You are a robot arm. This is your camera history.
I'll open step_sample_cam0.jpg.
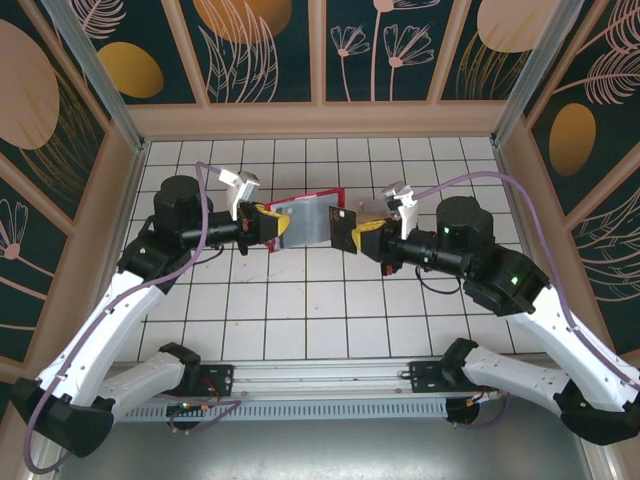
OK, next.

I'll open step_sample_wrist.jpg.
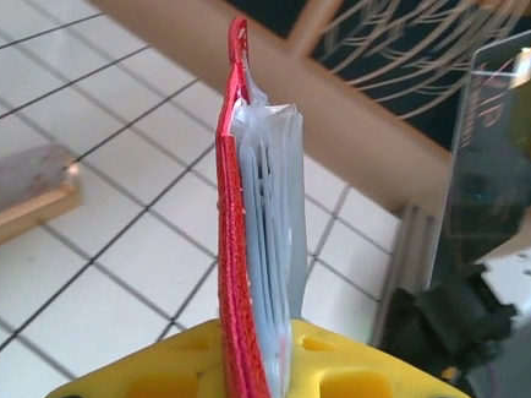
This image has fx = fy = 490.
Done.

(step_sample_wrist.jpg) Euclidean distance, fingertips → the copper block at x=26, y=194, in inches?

17.2 in.

